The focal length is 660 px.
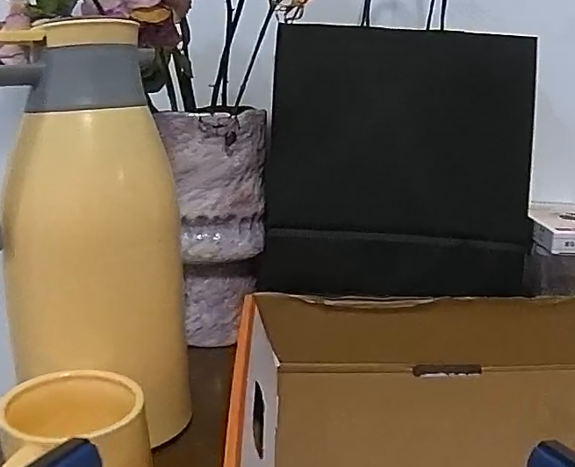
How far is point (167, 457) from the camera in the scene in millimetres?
455

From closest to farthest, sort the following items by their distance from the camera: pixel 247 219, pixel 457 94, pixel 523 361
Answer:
pixel 523 361 → pixel 457 94 → pixel 247 219

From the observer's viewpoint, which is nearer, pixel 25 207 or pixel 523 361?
pixel 25 207

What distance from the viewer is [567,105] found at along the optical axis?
0.684 meters

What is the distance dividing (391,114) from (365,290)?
17.3 cm

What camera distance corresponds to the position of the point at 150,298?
453mm

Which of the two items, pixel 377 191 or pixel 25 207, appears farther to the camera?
pixel 377 191

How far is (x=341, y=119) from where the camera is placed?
2.005 feet

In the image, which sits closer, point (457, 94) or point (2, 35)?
point (2, 35)

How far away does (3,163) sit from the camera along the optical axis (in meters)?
0.761

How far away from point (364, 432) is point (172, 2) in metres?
0.374

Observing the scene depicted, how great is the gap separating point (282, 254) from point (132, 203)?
0.231 m

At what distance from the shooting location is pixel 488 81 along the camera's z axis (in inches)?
22.87

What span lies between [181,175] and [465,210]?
0.272 meters

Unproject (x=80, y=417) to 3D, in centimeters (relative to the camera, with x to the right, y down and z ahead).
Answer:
(-14.2, 12.3, 41.7)

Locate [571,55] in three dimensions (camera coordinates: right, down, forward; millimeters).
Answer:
(317, -207, 670)

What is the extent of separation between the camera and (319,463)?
42.0 cm

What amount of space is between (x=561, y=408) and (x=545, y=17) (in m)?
0.435

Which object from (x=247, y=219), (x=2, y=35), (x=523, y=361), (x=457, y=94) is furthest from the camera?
(x=247, y=219)

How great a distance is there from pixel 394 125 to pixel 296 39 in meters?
0.125

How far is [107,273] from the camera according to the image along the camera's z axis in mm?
429

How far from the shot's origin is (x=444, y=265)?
24.39 inches

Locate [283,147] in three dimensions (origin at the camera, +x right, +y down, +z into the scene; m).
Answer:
(-0.004, -0.083, 0.621)
